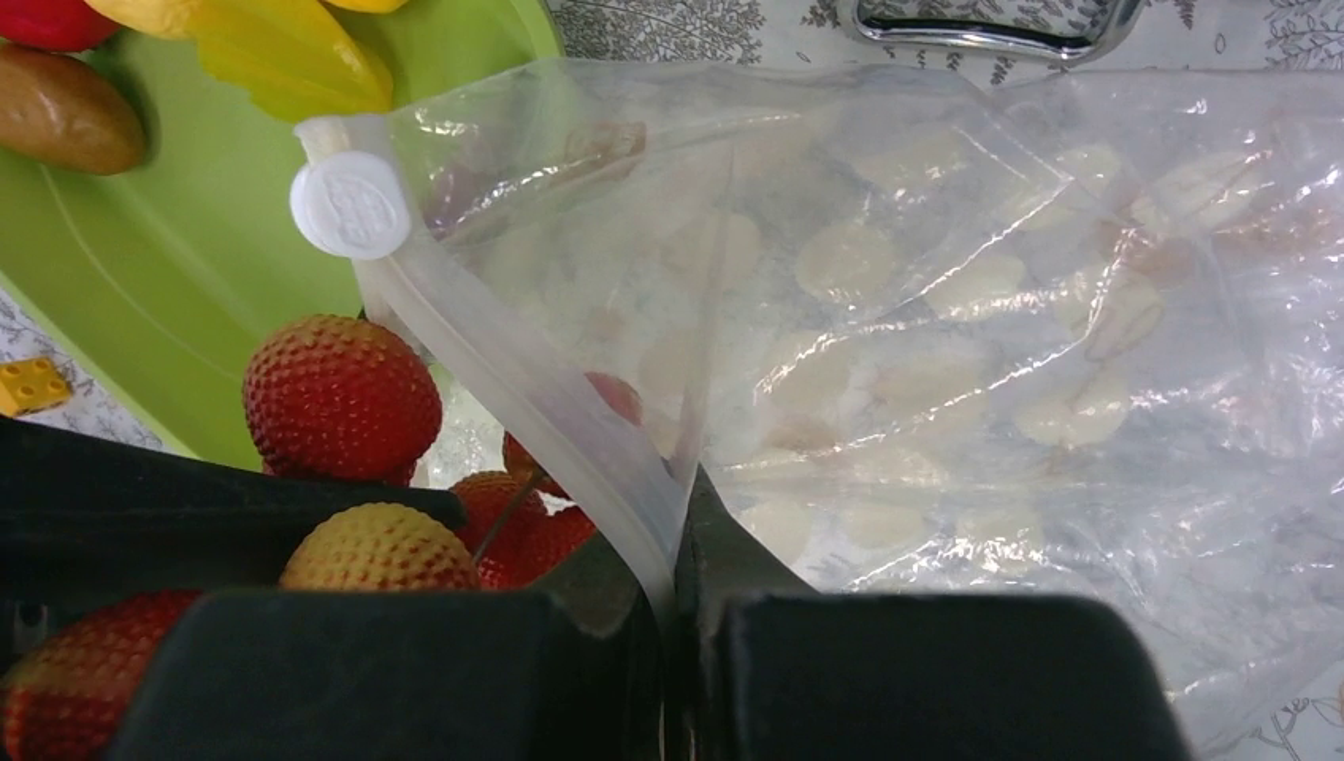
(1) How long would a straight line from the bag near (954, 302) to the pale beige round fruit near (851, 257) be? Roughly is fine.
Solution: That's roughly 2 inches.
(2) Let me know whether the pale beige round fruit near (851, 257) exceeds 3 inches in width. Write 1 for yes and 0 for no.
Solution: 0
